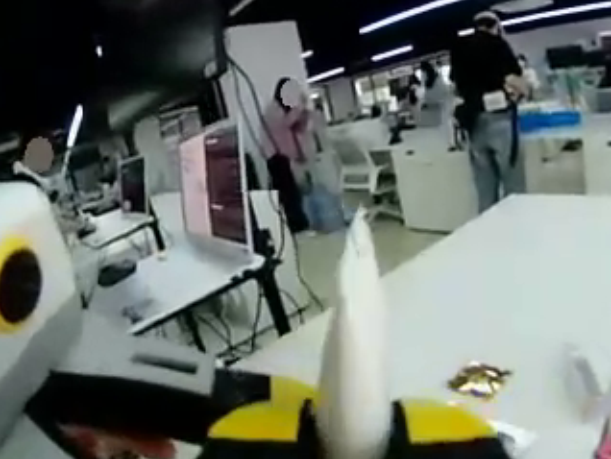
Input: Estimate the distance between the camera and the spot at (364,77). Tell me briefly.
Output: Close to 502.1 centimetres.
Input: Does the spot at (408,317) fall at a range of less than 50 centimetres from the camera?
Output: no
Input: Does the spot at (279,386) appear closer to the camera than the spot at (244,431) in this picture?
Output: no
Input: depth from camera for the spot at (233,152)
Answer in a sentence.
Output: That's 66.4 centimetres.
